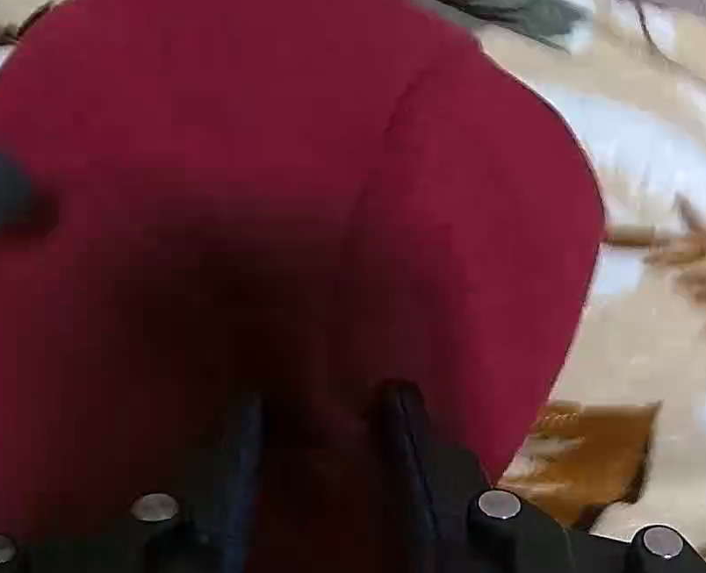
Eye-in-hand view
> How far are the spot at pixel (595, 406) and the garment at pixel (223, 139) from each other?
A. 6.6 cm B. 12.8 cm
B
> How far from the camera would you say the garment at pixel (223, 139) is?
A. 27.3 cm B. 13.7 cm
B
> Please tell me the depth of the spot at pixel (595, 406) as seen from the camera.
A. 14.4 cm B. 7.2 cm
A
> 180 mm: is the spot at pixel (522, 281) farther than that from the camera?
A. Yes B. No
B
